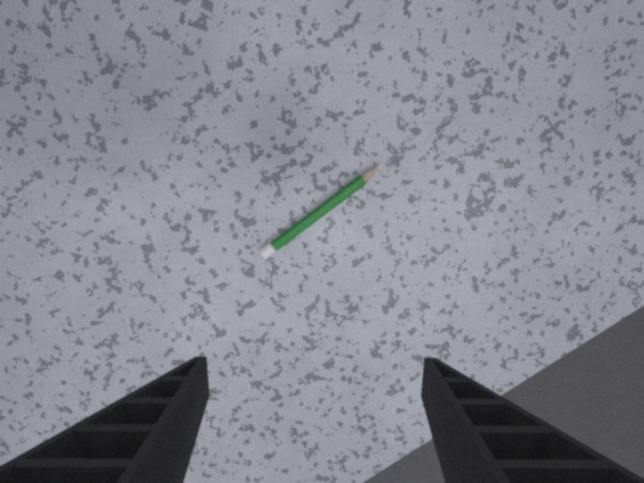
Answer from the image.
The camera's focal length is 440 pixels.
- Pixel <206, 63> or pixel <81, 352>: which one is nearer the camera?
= pixel <206, 63>
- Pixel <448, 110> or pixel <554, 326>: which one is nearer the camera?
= pixel <448, 110>
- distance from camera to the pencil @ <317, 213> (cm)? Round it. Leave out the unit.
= 28
